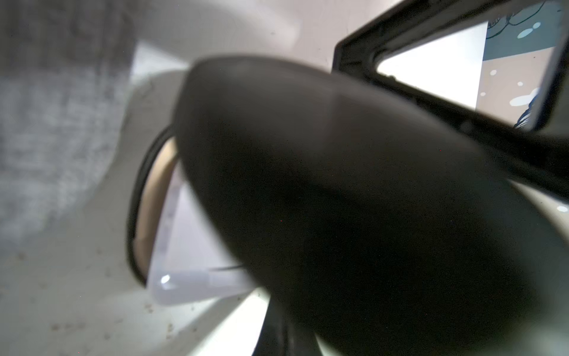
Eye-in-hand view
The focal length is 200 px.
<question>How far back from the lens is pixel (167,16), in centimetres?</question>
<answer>6.1 cm</answer>
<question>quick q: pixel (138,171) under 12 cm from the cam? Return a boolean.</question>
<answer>true</answer>
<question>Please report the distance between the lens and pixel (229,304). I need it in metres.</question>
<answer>0.093 m</answer>
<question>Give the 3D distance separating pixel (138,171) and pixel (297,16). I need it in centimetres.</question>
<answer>8.8 cm</answer>
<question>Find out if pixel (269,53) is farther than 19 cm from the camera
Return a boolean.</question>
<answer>false</answer>
